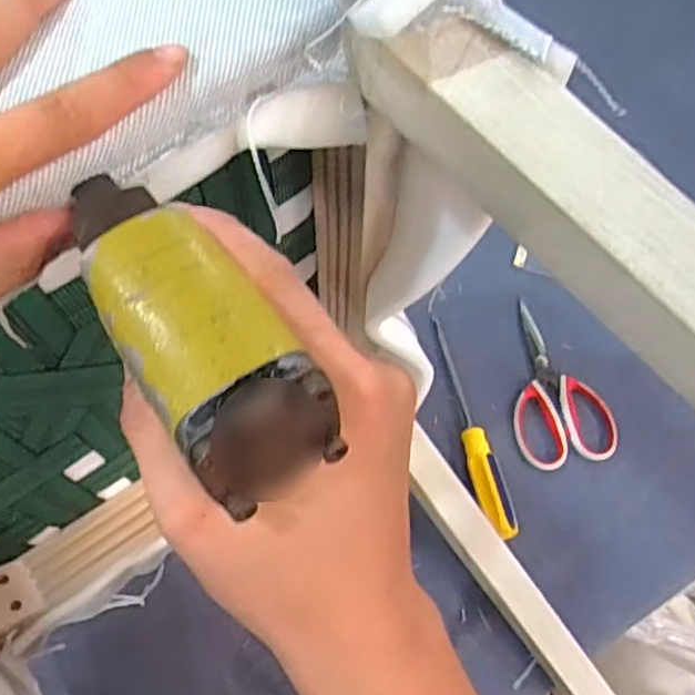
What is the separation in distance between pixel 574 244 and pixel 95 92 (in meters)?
0.17

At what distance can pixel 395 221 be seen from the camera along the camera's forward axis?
466 mm

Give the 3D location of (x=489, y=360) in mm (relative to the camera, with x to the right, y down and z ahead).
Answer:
(157, 15, 816)

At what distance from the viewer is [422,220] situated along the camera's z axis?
42.8 centimetres

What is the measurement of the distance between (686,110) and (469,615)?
0.73 metres

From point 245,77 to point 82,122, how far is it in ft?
0.22

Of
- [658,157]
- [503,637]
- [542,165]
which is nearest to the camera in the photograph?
[542,165]

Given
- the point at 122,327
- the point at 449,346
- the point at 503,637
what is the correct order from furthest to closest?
the point at 449,346 > the point at 503,637 > the point at 122,327

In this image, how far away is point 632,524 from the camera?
73.5 centimetres

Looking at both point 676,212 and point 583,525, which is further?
point 583,525

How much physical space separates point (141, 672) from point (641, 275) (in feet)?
1.91

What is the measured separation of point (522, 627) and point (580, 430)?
0.717 ft

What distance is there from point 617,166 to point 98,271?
178 millimetres

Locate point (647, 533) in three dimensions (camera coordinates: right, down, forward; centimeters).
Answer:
(29.8, 18.5, 73.3)

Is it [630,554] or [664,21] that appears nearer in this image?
[630,554]

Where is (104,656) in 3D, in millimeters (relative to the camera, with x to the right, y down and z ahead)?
(-218, 278, 661)

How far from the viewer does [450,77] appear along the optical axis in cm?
27.5

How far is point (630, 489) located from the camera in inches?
29.39

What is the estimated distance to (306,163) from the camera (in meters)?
0.46

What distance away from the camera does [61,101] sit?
249 mm

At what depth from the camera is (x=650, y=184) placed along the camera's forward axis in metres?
0.25

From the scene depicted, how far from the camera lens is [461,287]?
2.784 feet
